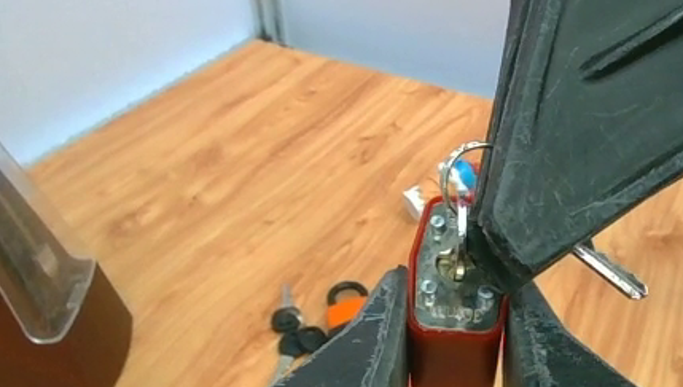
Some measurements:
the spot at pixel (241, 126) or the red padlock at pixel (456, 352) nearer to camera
The red padlock at pixel (456, 352).
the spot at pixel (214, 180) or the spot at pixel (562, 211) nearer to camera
The spot at pixel (562, 211).
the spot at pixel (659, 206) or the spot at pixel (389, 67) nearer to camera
The spot at pixel (659, 206).
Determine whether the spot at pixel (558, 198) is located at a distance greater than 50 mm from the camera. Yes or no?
Yes.
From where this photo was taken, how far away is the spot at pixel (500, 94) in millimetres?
126 mm.
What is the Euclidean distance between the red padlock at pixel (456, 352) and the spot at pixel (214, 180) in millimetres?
600 mm.
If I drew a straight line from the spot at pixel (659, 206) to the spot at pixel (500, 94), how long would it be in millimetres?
556 mm.
